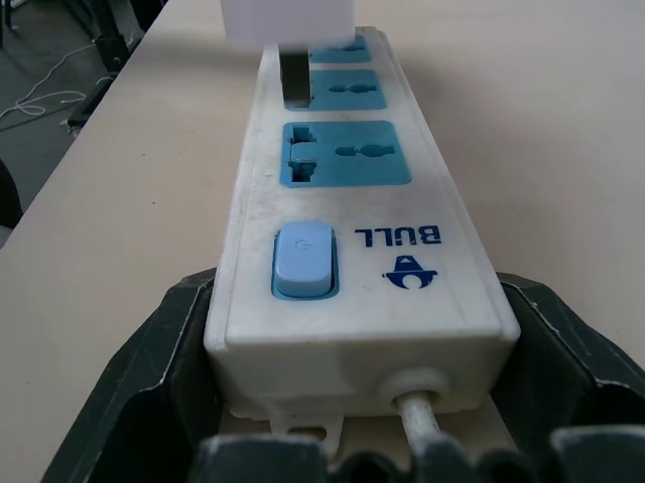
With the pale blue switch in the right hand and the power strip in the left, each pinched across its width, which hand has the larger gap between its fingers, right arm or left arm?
Left arm
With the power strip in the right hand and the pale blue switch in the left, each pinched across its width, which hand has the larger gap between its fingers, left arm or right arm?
Right arm
